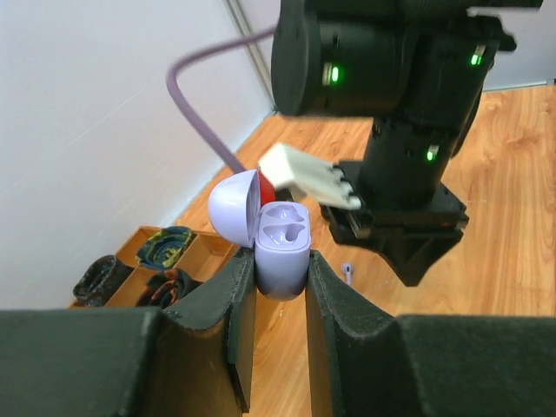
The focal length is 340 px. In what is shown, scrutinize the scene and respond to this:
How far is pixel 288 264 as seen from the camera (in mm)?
115

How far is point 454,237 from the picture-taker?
0.252 meters

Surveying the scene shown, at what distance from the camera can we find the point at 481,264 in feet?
1.270

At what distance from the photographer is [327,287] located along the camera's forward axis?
3.80 inches

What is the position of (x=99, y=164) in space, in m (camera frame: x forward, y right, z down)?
(0.617, -0.337, -0.086)

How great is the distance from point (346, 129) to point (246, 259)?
651mm

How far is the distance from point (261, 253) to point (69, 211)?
0.592 metres

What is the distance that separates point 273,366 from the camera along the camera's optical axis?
397 mm

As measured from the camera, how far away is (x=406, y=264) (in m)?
0.285

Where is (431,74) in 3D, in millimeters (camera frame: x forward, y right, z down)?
(182, 80, -74)

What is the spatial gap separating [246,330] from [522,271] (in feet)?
1.249

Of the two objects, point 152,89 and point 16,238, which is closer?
point 16,238

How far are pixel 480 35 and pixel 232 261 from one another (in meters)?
0.173

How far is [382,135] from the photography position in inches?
8.60

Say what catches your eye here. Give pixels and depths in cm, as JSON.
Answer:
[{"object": "case", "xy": [282, 248], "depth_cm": 11.6}]

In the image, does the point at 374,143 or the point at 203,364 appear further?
the point at 374,143

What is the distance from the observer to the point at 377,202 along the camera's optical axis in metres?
0.228

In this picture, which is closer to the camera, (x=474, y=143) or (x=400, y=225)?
(x=400, y=225)
